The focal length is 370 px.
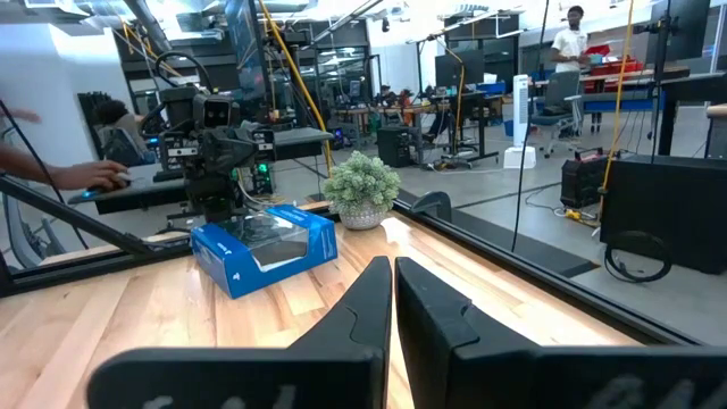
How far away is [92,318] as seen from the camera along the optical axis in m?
0.51

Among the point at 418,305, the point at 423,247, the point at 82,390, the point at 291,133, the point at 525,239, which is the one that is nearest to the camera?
the point at 418,305

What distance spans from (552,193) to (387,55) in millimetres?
3511

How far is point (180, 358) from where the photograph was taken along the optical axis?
3.5cm

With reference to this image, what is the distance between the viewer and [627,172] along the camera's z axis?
2.16 m

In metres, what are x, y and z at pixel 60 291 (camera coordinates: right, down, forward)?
(-0.497, 0.138, 0.606)

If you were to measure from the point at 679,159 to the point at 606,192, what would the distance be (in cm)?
39.7

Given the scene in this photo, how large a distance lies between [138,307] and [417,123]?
5.10 metres

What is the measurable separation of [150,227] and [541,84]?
19.104 ft

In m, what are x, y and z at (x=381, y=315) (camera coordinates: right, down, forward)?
(0.004, 0.020, 0.070)

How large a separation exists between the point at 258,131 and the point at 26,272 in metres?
0.50

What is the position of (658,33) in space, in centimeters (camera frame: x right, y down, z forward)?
(202.6, -118.6, 247.8)

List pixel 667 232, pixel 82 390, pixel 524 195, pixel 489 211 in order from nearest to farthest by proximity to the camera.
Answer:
pixel 82 390 → pixel 667 232 → pixel 489 211 → pixel 524 195

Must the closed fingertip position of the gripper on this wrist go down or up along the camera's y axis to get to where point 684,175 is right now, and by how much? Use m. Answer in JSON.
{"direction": "up", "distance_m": 0.192}

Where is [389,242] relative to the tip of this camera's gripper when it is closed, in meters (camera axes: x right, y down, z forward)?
(0.041, 0.043, 0.553)

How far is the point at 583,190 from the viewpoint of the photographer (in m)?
3.08

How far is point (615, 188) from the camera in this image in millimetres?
2235

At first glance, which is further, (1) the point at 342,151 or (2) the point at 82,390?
(1) the point at 342,151

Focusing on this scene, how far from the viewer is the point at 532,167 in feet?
15.06

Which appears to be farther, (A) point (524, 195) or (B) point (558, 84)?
(B) point (558, 84)

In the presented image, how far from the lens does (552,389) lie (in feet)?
0.12

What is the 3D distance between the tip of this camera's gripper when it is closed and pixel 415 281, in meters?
0.02

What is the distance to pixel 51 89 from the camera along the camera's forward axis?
4.33 meters

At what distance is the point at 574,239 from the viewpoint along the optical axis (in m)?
2.61

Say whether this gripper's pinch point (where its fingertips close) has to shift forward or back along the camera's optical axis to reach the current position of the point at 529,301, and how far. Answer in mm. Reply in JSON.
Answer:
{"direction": "forward", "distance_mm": 336}

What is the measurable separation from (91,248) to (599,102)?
640.0cm

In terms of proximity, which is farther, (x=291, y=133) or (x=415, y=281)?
(x=291, y=133)
